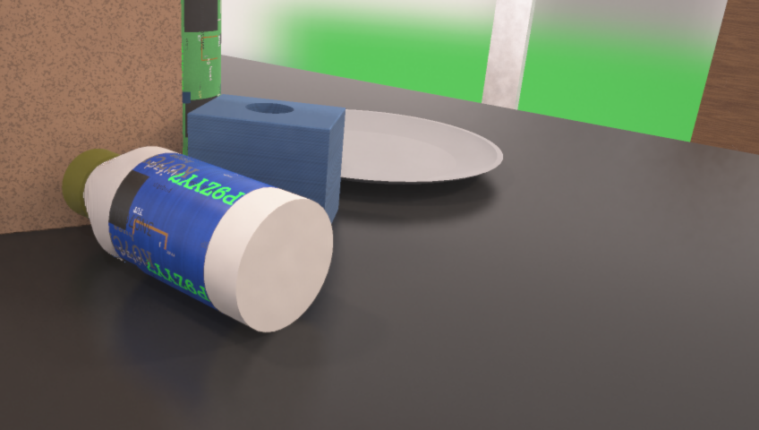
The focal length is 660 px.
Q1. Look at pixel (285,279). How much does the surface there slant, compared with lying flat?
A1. about 90°

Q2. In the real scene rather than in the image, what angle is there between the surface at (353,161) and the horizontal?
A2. about 0°

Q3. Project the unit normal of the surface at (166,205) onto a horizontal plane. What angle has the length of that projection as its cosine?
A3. about 39°

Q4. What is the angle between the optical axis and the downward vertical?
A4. about 69°

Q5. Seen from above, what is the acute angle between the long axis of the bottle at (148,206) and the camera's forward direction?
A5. about 56°

